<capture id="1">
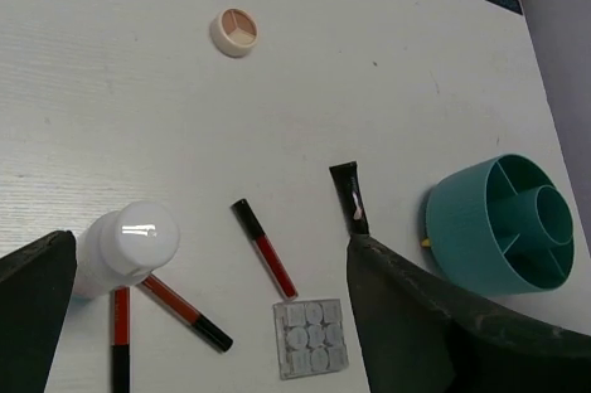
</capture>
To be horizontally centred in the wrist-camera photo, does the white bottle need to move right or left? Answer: Right
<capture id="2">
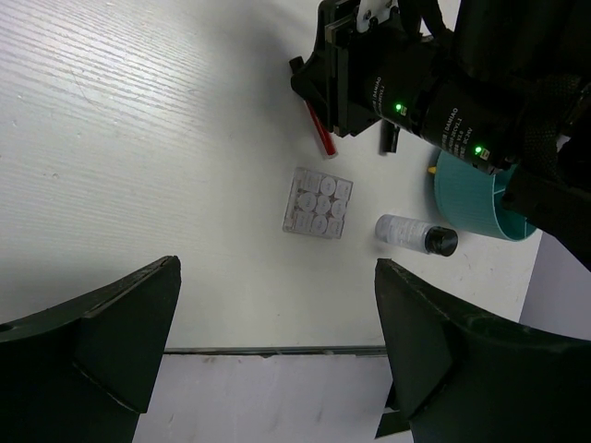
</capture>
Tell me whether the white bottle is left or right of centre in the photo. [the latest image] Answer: Right
